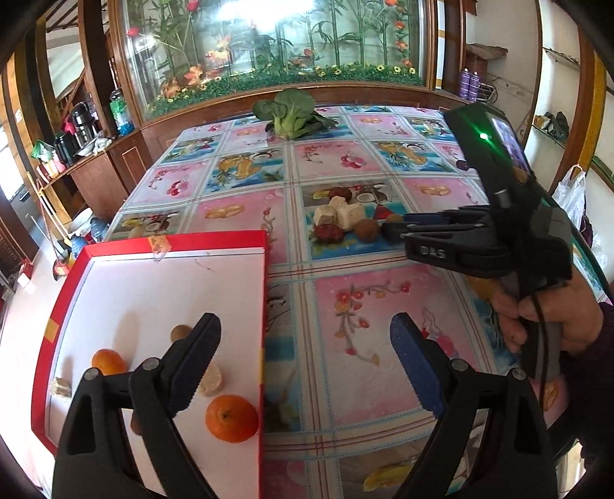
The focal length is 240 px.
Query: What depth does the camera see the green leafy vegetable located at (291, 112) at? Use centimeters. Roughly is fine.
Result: 38 cm
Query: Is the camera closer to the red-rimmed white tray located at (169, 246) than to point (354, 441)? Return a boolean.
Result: False
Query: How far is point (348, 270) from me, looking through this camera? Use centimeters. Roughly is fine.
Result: 21 cm
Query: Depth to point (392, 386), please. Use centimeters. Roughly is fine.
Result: 14 cm
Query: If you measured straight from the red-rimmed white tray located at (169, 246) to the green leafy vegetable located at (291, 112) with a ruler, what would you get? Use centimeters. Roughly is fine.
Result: 32 cm
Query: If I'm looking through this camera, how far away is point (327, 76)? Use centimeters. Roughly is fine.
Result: 100 cm
